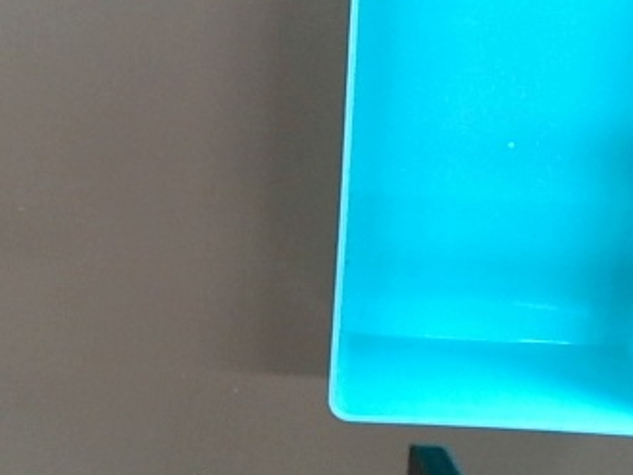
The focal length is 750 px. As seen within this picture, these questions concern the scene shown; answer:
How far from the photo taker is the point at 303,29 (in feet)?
1.644

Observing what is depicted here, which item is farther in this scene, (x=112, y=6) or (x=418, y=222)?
(x=418, y=222)

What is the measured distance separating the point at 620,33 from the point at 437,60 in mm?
120

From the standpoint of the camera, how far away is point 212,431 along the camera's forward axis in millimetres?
607

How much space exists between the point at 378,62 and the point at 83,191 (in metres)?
0.232

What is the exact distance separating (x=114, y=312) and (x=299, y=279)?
0.478 ft

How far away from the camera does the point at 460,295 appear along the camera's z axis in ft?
1.865

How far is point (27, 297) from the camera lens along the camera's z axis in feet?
1.851

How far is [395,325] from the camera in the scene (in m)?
0.576

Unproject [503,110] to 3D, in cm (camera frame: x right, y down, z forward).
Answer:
(12.7, -8.8, 52.2)

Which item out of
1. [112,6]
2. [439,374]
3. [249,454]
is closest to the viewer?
[112,6]

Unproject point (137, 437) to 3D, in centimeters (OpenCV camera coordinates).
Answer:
(-14.7, 16.3, 60.8)

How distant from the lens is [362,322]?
1.883ft

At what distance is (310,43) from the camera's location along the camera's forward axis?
0.504 m

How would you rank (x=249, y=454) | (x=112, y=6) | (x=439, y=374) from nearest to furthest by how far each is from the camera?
(x=112, y=6) → (x=439, y=374) → (x=249, y=454)

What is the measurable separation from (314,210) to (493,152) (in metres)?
0.132

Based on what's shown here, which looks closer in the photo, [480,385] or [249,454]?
[480,385]

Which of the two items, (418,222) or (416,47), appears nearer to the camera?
(416,47)

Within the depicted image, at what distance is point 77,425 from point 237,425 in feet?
0.432

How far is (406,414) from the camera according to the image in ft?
1.571

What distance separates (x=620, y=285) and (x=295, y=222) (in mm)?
242

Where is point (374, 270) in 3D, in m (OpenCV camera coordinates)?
(0.041, 0.023, 0.560)

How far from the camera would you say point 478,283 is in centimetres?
56.6
